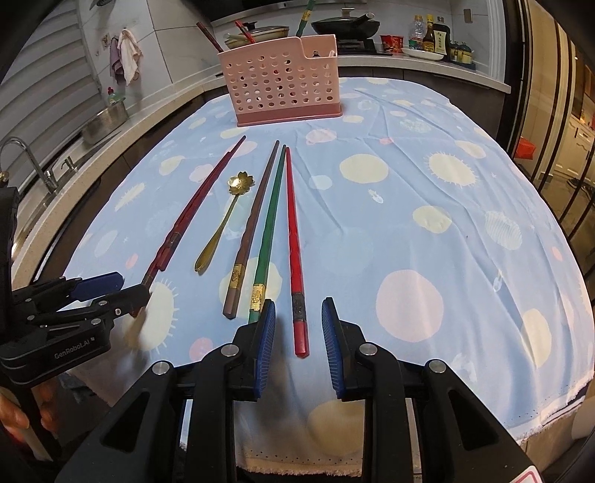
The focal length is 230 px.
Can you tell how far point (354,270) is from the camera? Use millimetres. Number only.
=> 152
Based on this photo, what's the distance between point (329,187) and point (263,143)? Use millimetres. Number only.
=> 141
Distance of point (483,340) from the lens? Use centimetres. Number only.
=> 10.2
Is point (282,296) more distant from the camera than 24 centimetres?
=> Nope
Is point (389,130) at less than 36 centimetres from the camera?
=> Yep
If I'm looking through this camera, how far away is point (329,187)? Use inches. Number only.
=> 8.3
